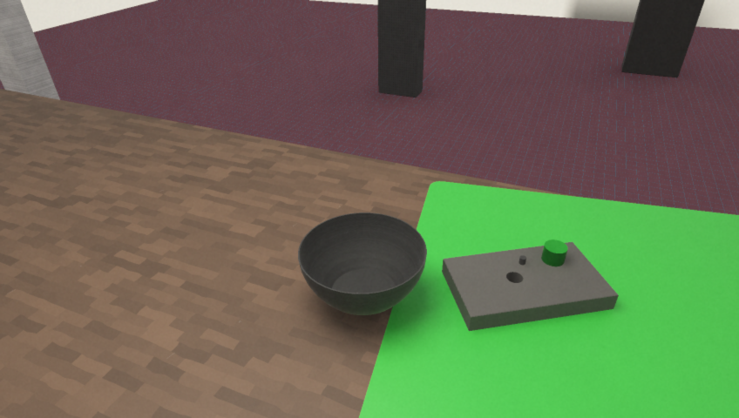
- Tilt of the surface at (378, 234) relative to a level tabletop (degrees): 67 deg
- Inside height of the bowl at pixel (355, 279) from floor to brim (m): 0.050 m
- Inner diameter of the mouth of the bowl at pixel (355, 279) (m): 0.110 m
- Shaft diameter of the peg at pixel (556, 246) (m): 0.021 m
